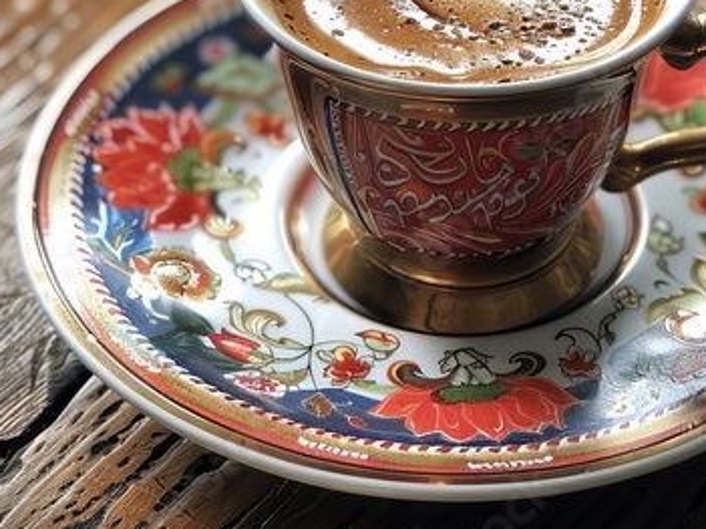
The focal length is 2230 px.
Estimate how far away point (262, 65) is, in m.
0.346
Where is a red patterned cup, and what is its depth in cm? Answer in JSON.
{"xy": [519, 125], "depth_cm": 28.5}
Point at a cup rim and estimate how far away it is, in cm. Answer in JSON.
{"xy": [469, 87], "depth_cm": 27.8}
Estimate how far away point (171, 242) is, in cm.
31.3
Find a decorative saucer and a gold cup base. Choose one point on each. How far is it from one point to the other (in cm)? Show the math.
Decorative saucer: pixel (393, 403), depth ≈ 28.6 cm
Gold cup base: pixel (463, 280), depth ≈ 30.7 cm
Difference across the image ≈ 1.7 cm
Depth difference = 30.7 - 28.6 = 2.1 cm
Distance = sqrt(difference across the image^2 + depth difference^2) = sqrt(1.7^2 + 2.1^2) = 2.7 cm
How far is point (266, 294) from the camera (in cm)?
30.6
